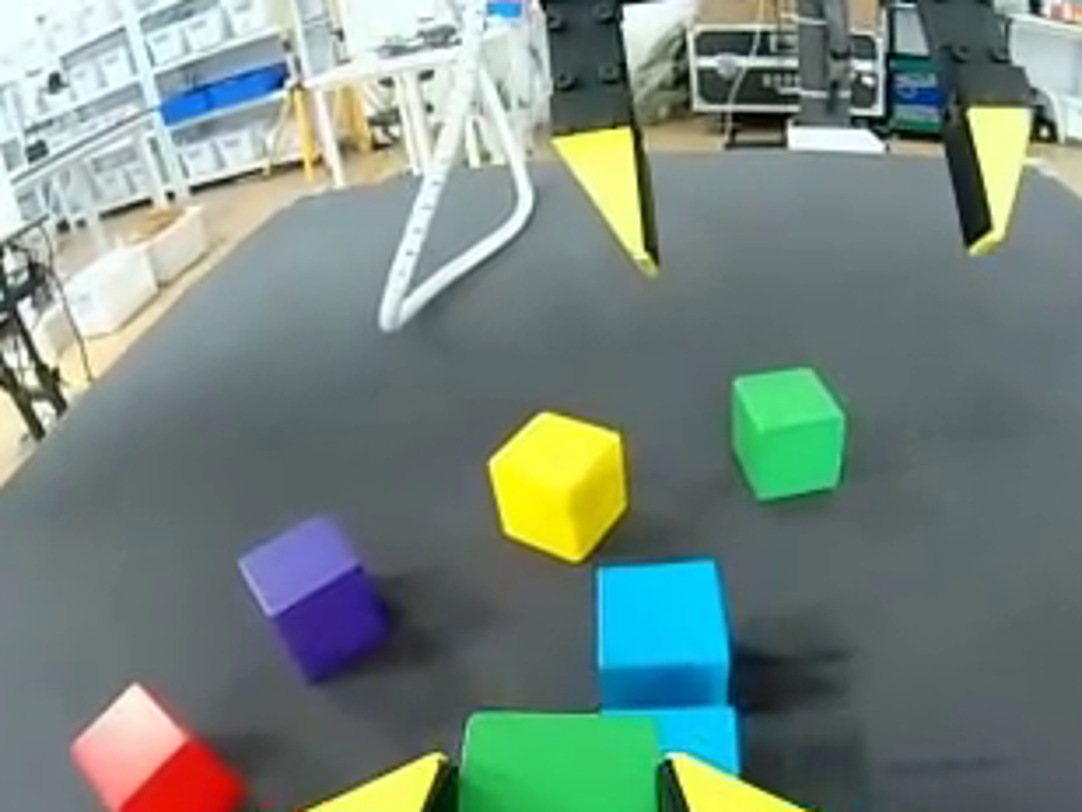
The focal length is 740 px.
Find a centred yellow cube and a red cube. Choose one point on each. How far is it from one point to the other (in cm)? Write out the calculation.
Centred yellow cube: at (555, 477), depth ≈ 21.5 cm
Red cube: at (145, 764), depth ≈ 14.8 cm
Offset in the image plane ≈ 12.0 cm
Depth offset = 21.5 - 14.8 = 6.7 cm
Straight-line distance = √(offset in the image plane² + depth offset²) = √(12.0² + 6.7²) = 13.7 cm
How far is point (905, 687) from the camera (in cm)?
17.9
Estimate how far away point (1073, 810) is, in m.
0.141
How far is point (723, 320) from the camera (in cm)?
33.4
